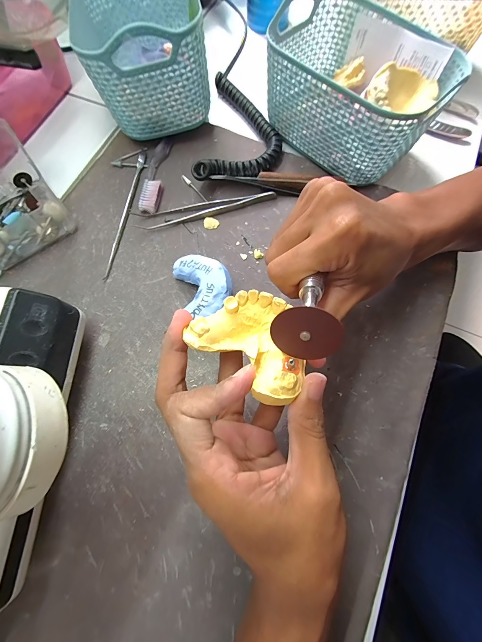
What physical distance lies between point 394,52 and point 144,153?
10.91 inches

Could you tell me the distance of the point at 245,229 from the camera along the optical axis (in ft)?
0.910

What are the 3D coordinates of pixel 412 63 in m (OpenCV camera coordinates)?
(0.165, -0.248, 0.262)

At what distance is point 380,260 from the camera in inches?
6.43

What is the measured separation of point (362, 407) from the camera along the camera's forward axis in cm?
22.6

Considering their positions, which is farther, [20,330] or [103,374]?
[103,374]

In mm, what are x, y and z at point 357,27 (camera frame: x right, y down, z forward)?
(119, -299, 277)

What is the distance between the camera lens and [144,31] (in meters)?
0.210

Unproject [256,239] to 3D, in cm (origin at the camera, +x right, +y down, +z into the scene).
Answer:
(1.5, -8.2, 27.4)

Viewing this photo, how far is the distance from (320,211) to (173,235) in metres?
0.165

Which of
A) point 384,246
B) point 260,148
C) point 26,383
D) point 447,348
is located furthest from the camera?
point 447,348

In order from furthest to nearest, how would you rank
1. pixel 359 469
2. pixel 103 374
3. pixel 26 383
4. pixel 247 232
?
pixel 247 232
pixel 103 374
pixel 359 469
pixel 26 383

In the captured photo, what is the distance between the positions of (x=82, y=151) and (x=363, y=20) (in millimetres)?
322

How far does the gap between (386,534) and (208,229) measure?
296 mm

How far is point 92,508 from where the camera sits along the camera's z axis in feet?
0.664

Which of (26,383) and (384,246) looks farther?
(384,246)

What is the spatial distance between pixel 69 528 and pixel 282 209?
0.328 meters

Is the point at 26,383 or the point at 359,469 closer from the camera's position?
the point at 26,383

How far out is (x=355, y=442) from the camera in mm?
218

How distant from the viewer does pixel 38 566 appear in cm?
19.2

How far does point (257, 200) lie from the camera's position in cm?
28.3

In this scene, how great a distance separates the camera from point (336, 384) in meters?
0.232

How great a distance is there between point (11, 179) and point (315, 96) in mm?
302
